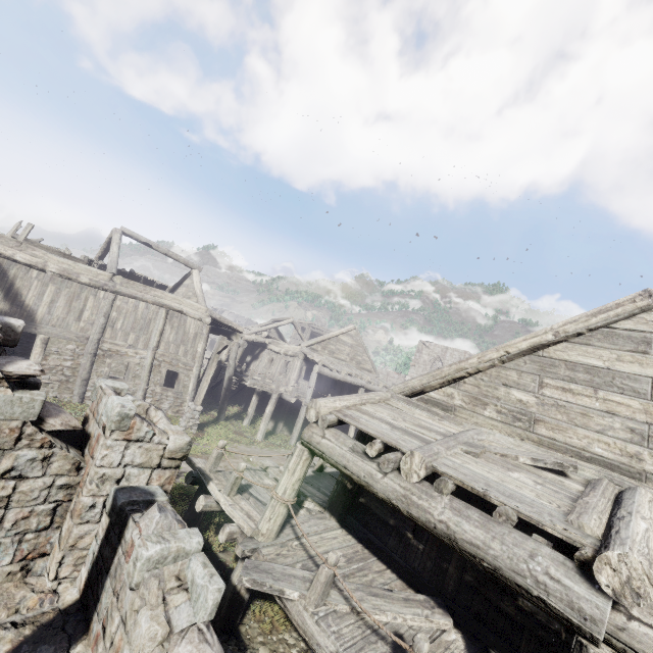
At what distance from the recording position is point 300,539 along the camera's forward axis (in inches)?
251

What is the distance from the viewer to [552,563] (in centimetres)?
338

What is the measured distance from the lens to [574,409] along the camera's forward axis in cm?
562

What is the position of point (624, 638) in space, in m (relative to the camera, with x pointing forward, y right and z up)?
(2.95, 2.70, -2.82)

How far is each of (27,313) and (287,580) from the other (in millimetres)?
14567

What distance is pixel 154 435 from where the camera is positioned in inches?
213

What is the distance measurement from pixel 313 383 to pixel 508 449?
1567 centimetres

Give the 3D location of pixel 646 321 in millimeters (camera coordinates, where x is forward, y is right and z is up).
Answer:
(5285, 5178, 74)

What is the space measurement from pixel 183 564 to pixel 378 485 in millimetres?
2823

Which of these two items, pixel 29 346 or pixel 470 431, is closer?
pixel 470 431

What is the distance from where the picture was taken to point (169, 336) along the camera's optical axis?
16781 millimetres

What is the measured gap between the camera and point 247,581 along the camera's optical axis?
4.91m

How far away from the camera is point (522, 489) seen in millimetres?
4309

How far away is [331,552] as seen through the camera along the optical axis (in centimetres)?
499

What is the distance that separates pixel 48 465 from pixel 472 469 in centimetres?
614

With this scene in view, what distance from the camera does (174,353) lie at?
1694cm

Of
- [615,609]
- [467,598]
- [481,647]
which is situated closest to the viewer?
[615,609]

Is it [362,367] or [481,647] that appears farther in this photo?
[362,367]

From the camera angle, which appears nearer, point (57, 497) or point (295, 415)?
point (57, 497)

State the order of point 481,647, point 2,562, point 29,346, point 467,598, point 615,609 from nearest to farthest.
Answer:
point 615,609
point 2,562
point 481,647
point 467,598
point 29,346

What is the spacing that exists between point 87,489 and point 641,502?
7596mm

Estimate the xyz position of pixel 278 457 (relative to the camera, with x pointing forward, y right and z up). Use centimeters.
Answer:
(1612, -239, -648)

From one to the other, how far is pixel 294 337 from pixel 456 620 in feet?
142
